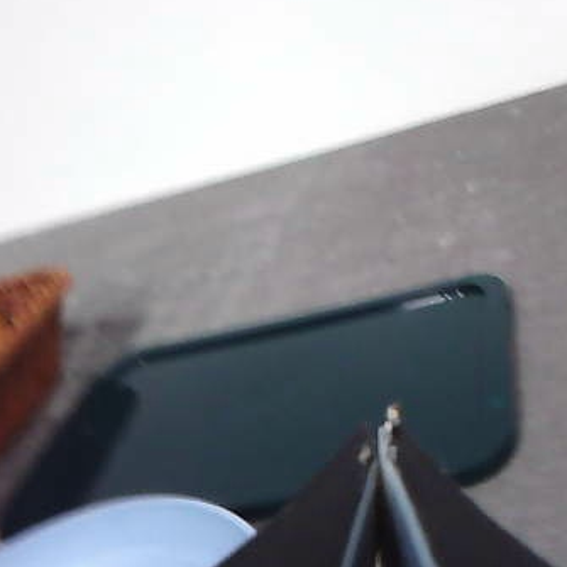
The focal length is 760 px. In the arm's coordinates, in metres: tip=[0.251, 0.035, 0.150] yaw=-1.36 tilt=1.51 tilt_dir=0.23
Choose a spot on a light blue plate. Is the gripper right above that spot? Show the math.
Light blue plate: pixel (134, 544)
Spot straight below the gripper: below the image
Offset right in the image ≈ -0.148 m
Offset up in the image ≈ 0.151 m
Image right, in the arm's axes = (cos(yaw), sin(yaw)) = (cos(-1.36), sin(-1.36)) = (0.209, -0.978)
Image up, in the arm's axes = (-sin(yaw), cos(yaw)) = (0.978, 0.209)
Move = offset right × image right + offset up × image up = -0.148 × (0.209, -0.978) + 0.151 × (0.978, 0.209) = (0.117, 0.176) m
New position = tip + move = (0.251, 0.035) + (0.117, 0.176) = (0.368, 0.211) m
Distance to move = √(0.117² + 0.176²) = 0.211 m
Lined up (within 0.02 m)? 0.211 ≥ 0.02, so no
